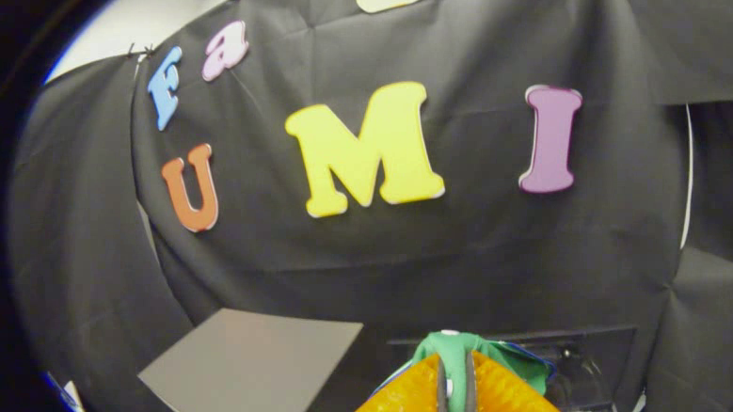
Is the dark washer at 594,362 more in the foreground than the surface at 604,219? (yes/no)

yes

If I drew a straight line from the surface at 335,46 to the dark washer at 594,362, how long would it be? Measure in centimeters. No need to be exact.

about 87 cm

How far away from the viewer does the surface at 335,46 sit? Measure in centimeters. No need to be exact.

about 64 cm

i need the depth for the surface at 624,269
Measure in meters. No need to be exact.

about 0.51 m

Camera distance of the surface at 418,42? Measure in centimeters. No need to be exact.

about 58 cm

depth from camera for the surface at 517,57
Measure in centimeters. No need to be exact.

about 52 cm

